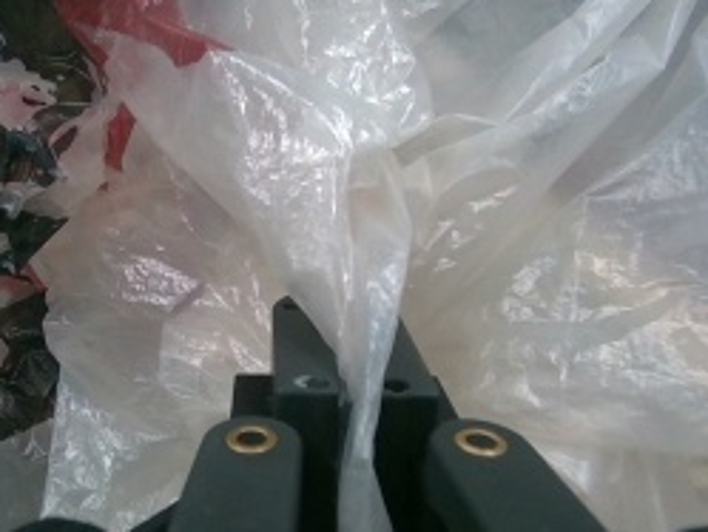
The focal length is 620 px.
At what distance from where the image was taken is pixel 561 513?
0.062 meters

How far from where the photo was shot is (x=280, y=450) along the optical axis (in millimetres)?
68

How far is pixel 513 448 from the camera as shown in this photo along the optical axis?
2.88 inches

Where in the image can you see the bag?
(362,379)

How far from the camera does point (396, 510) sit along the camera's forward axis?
82 millimetres

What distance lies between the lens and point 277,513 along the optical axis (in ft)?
0.192

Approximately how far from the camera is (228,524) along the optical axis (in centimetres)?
5.7
